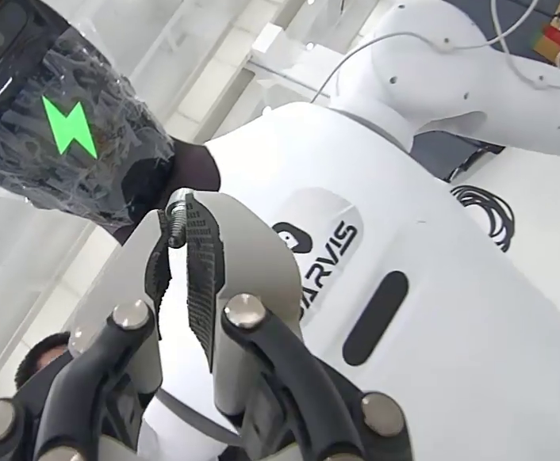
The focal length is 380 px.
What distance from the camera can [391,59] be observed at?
1.142 ft

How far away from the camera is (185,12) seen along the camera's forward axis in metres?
4.01

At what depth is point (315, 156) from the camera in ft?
0.94

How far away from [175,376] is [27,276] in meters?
4.48

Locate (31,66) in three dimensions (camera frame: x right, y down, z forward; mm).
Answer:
(-191, -126, 258)

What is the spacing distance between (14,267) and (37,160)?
4262 mm

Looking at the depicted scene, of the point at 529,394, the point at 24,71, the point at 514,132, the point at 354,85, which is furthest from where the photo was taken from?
the point at 514,132

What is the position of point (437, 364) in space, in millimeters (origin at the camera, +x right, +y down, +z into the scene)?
(104, 92, 279)

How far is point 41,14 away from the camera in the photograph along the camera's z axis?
10.18 inches

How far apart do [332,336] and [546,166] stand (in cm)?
324.7

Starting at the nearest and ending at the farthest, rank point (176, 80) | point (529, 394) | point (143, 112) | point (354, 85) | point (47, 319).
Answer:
point (529, 394) → point (143, 112) → point (354, 85) → point (47, 319) → point (176, 80)

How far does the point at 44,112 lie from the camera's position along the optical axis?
0.882 ft

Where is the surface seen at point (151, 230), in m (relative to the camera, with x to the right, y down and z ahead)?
(-0.040, 0.000, 0.112)

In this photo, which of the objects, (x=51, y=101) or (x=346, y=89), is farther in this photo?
(x=346, y=89)

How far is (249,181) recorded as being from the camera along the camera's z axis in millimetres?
290

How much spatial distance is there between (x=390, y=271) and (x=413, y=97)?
179 millimetres

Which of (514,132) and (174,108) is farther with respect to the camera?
(174,108)

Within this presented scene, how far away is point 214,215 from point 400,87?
0.30m

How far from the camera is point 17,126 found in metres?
0.26

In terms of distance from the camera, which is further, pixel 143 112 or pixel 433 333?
pixel 143 112

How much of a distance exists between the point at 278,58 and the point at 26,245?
3412mm

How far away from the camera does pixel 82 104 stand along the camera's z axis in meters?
0.28

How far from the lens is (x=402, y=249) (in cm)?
26.7
